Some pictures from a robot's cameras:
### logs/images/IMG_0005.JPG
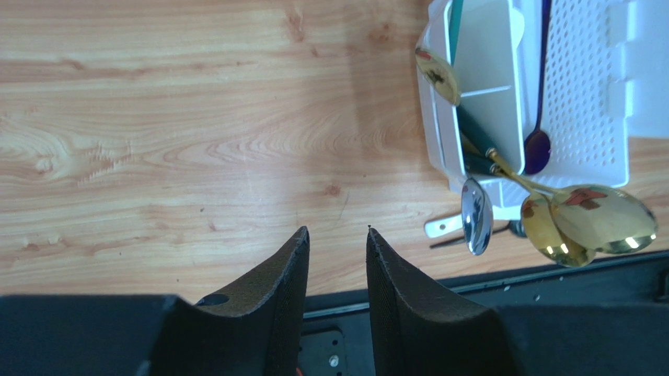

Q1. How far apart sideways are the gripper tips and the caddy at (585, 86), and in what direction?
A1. right: 9.1 in

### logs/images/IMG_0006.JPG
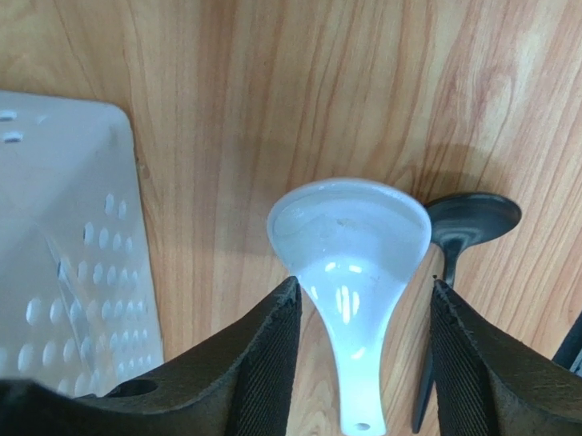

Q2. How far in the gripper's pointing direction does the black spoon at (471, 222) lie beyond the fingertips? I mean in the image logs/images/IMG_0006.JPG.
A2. ~0.5 in

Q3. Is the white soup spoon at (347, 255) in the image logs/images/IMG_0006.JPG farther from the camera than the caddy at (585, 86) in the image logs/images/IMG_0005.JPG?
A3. nope

